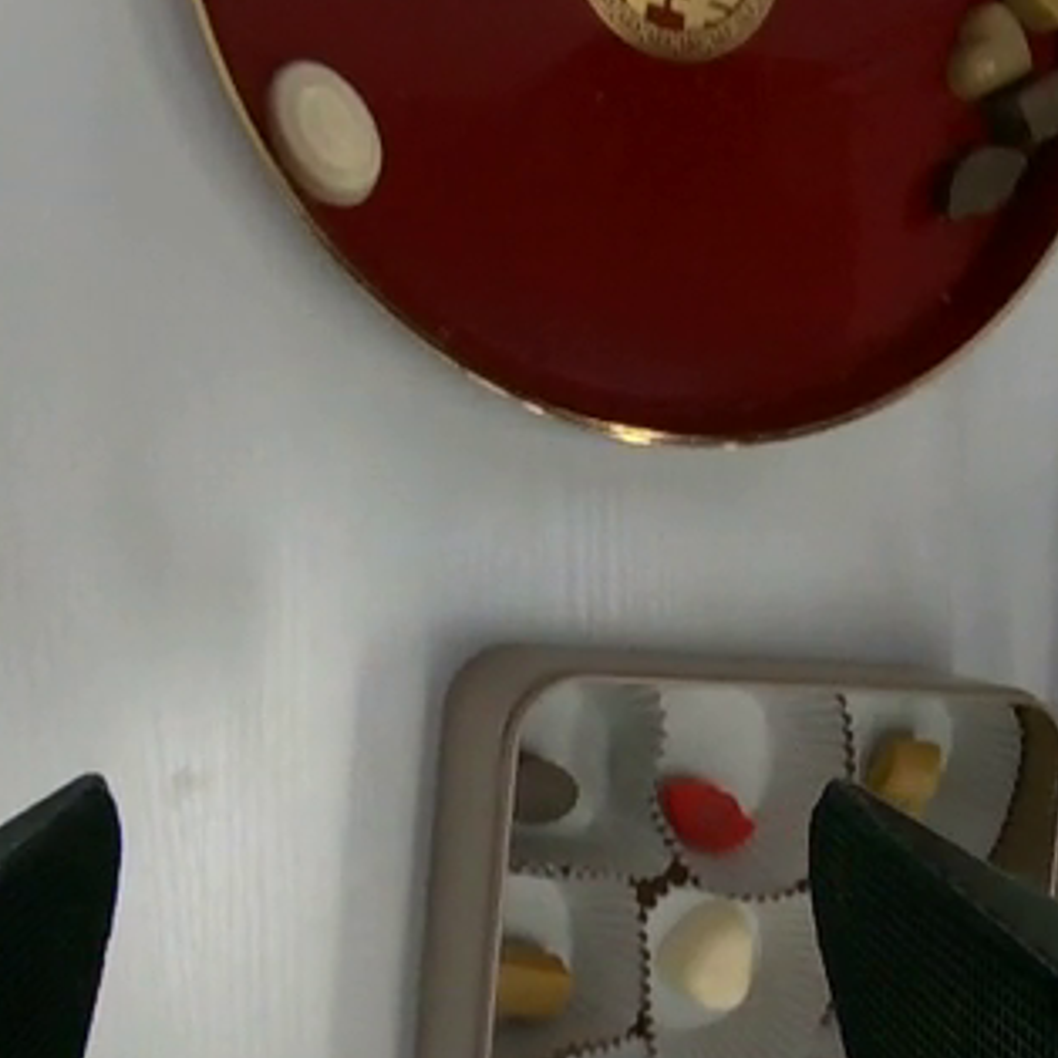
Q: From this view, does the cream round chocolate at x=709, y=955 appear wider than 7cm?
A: No
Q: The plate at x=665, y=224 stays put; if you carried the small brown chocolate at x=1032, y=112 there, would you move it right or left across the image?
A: Left
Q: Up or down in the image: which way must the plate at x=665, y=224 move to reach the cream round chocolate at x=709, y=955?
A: Down
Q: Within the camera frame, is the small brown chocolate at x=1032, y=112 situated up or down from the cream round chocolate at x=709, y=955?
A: Up
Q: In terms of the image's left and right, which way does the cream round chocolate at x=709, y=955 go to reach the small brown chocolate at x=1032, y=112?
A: Right
